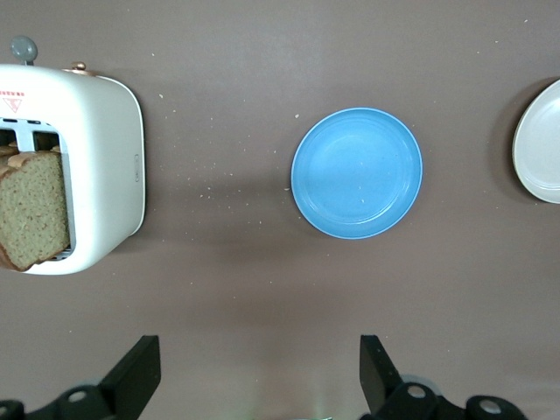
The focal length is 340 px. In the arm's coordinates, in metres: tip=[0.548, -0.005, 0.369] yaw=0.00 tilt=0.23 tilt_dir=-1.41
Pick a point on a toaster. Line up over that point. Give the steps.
Toaster: at (76, 109)
Going straight down, the gripper lands at: (266, 178)
Error right in the image ≈ -0.186 m
Error up in the image ≈ 0.108 m
Image right, in the arm's axes = (cos(yaw), sin(yaw)) = (cos(0.00), sin(0.00)) = (1.000, 0.000)
Image up, in the arm's axes = (-sin(yaw), cos(yaw)) = (0.000, 1.000)
Move = error right · image right + error up · image up = -0.186 · (1.000, 0.000) + 0.108 · (0.000, 1.000) = (-0.186, 0.108) m
Goal = tip + move = (0.548, -0.005) + (-0.186, 0.108) = (0.362, 0.103) m
Distance to move = √((-0.186)² + 0.108²) = 0.215 m
Lined up to begin with (within 0.02 m)? 0.215 ≥ 0.02, so no
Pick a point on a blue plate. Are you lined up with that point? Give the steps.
Blue plate: at (356, 168)
Going straight down, the gripper lands at: (266, 178)
Error right in the image ≈ 0.137 m
Error up in the image ≈ 0.014 m
Image right, in the arm's axes = (cos(yaw), sin(yaw)) = (cos(0.00), sin(0.00)) = (1.000, 0.000)
Image up, in the arm's axes = (-sin(yaw), cos(yaw)) = (0.000, 1.000)
Move = error right · image right + error up · image up = 0.137 · (1.000, 0.000) + 0.014 · (0.000, 1.000) = (0.137, 0.014) m
Goal = tip + move = (0.548, -0.005) + (0.137, 0.014) = (0.685, 0.009) m
Distance to move = √(0.137² + 0.014²) = 0.138 m
Lined up (within 0.02 m)? 0.138 ≥ 0.02, so no
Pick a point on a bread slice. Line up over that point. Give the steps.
Bread slice: at (33, 218)
Going straight down, the gripper lands at: (266, 178)
Error right in the image ≈ -0.226 m
Error up in the image ≈ 0.008 m (measured parallel to the ground, though from here the point appears below the landing spot)
Image right, in the arm's axes = (cos(yaw), sin(yaw)) = (cos(0.00), sin(0.00)) = (1.000, 0.000)
Image up, in the arm's axes = (-sin(yaw), cos(yaw)) = (0.000, 1.000)
Move = error right · image right + error up · image up = -0.226 · (1.000, 0.000) + 0.008 · (0.000, 1.000) = (-0.226, 0.008) m
Goal = tip + move = (0.548, -0.005) + (-0.226, 0.008) = (0.322, 0.003) m
Distance to move = √((-0.226)² + 0.008²) = 0.226 m
Lined up to begin with (within 0.02 m)? 0.226 ≥ 0.02, so no
